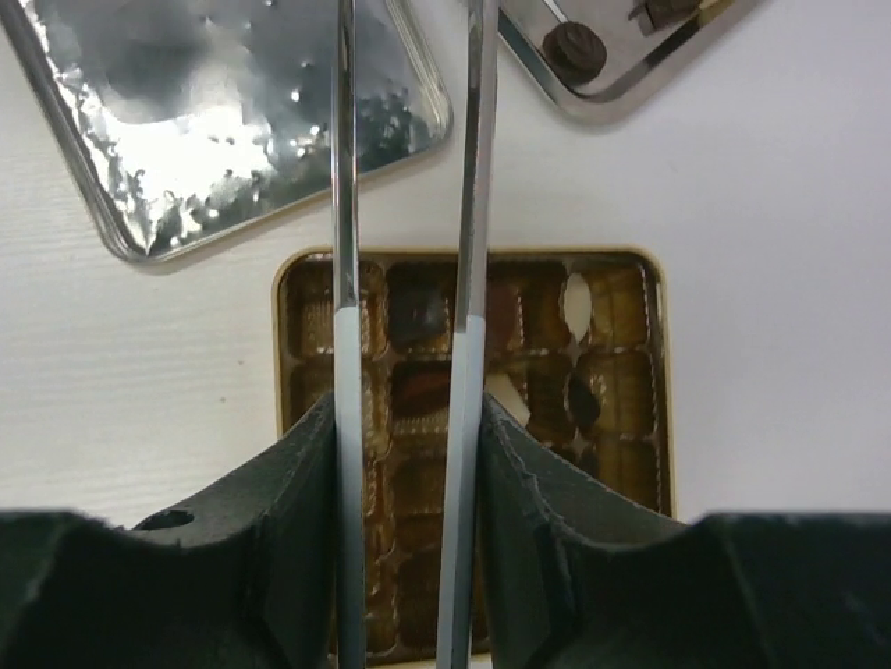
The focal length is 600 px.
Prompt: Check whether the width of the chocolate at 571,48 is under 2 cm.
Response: no

